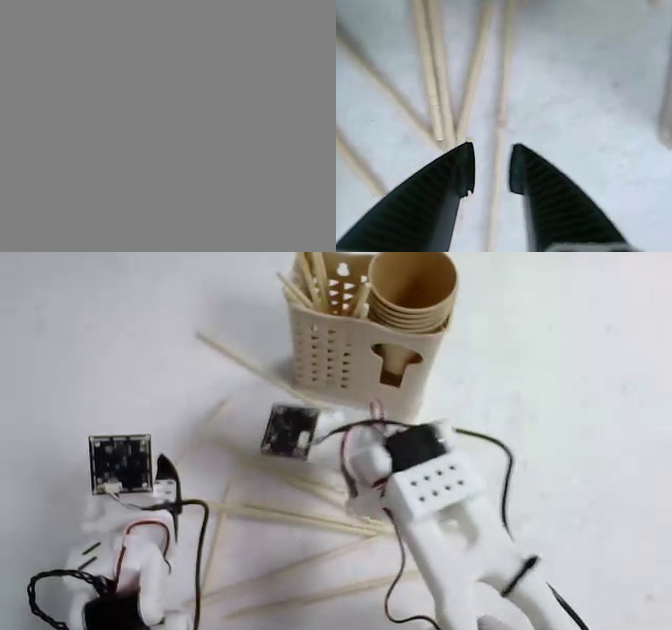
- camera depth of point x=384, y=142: 181 mm
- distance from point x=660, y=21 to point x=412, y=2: 134 mm
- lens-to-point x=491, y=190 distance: 204 mm
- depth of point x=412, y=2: 159 mm
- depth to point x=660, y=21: 186 mm
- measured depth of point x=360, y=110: 172 mm
